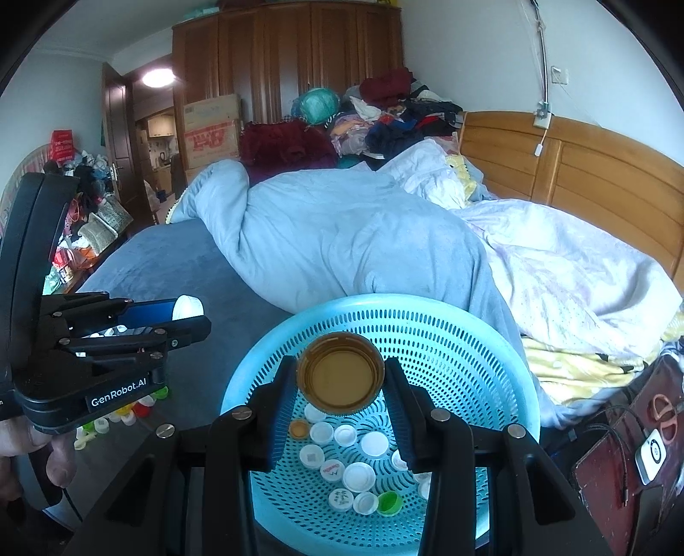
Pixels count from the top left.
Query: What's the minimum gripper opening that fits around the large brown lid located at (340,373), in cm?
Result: 3.8 centimeters.
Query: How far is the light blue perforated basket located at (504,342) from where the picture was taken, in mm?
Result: 289 millimeters.
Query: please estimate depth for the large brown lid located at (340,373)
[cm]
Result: 11.1 centimeters.
